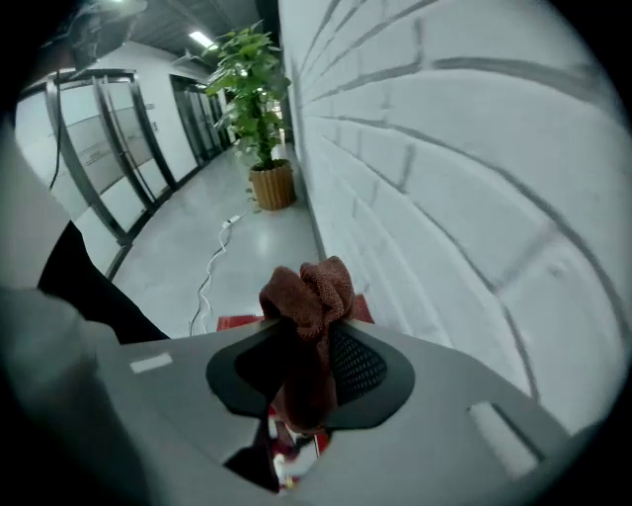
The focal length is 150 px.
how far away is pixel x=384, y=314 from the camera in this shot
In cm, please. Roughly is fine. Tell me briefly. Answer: 22 cm.
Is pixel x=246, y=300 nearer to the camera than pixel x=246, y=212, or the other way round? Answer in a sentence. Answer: Pixel x=246, y=300 is closest.
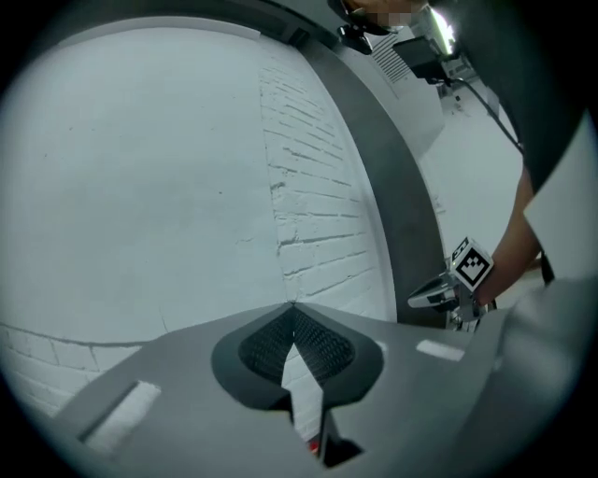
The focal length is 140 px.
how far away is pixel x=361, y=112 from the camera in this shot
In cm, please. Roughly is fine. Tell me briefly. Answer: 57 cm.
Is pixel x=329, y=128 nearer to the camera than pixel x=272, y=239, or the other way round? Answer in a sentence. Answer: Pixel x=272, y=239 is closest.
